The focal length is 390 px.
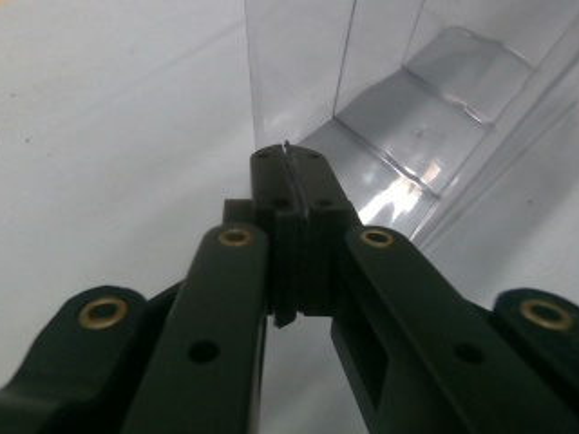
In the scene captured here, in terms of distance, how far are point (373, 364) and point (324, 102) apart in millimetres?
121

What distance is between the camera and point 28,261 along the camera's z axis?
0.124 metres

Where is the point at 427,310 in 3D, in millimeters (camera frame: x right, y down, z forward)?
(21, 15, 63)

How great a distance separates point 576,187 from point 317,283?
0.357ft

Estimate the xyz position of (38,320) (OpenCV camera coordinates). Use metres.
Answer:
(-0.078, 0.032, 0.114)

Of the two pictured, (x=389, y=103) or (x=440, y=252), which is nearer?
(x=440, y=252)

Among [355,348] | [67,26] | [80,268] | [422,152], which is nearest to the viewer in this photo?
[355,348]

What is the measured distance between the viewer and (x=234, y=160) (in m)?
0.148

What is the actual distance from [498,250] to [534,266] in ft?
0.036

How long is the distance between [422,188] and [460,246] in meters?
0.024

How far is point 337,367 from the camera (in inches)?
4.42

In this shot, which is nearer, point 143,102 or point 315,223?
point 315,223

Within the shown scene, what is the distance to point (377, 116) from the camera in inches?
6.53

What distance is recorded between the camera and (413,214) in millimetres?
136

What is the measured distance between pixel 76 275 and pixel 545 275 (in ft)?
0.486

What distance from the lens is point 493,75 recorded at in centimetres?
18.1

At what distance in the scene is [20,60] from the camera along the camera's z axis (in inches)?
6.75

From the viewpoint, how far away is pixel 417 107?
0.169m

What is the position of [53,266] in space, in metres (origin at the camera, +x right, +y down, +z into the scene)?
(-0.078, 0.017, 0.123)

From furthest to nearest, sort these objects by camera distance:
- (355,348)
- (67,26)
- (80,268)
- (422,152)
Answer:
(67,26) → (422,152) → (80,268) → (355,348)

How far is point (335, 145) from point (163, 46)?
96mm

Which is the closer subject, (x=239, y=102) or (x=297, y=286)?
(x=297, y=286)

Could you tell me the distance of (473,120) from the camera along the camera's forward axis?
166 mm
